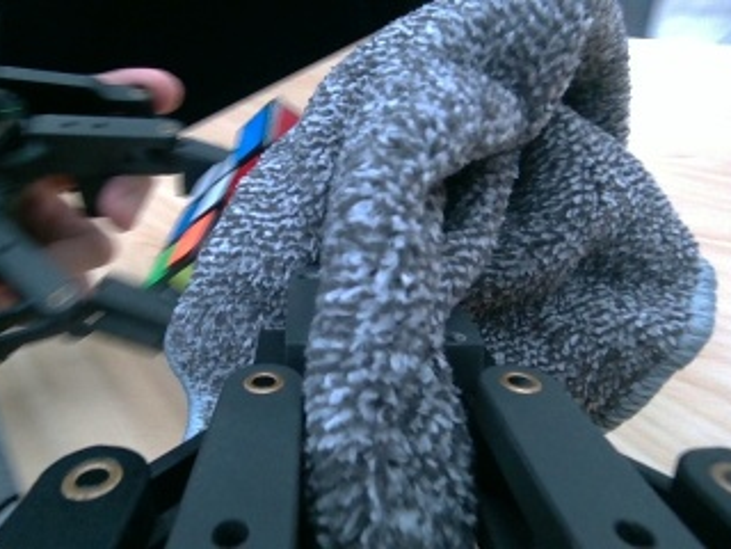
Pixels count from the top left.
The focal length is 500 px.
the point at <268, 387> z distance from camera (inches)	2.8
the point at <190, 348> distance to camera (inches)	3.7
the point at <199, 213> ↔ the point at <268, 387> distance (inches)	3.8
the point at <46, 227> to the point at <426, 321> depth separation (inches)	4.5
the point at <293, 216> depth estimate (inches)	3.5
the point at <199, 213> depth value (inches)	6.0
